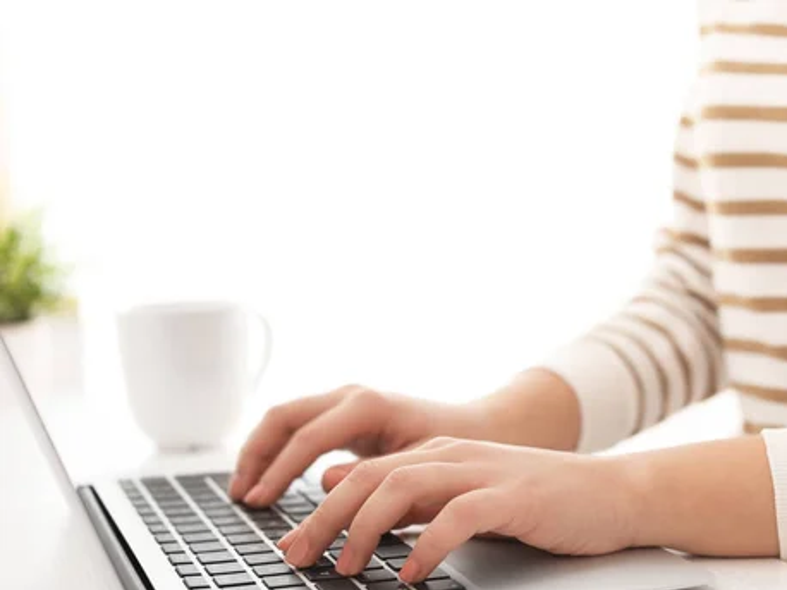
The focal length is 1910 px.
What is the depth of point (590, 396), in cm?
111.9
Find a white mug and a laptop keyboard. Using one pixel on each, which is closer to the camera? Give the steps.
White mug: pixel (189, 368), depth: about 115.3 cm
Laptop keyboard: pixel (251, 553), depth: about 86.1 cm
Comparison: 86.1 < 115.3
Answer: laptop keyboard
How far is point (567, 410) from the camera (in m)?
1.108
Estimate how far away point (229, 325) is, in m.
1.154
